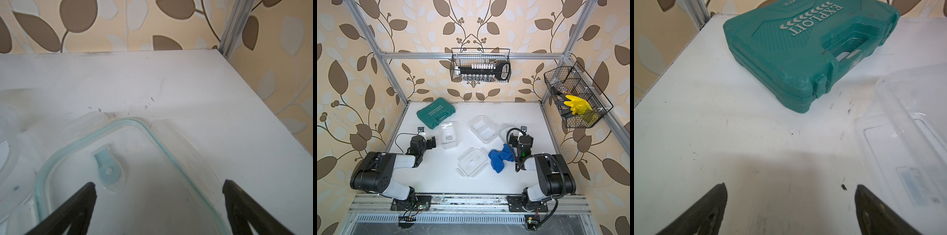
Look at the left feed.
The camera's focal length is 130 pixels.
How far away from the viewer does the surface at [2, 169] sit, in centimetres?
Around 17.4 centimetres.
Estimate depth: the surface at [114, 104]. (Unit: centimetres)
Depth: 25.8 centimetres.
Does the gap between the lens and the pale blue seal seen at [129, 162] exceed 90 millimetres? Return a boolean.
true
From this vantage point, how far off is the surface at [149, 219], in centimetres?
I'd say 14.8 centimetres.
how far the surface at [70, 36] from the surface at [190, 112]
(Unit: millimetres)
Best guess: 386 millimetres.
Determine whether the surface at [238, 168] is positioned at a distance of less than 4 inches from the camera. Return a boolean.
false
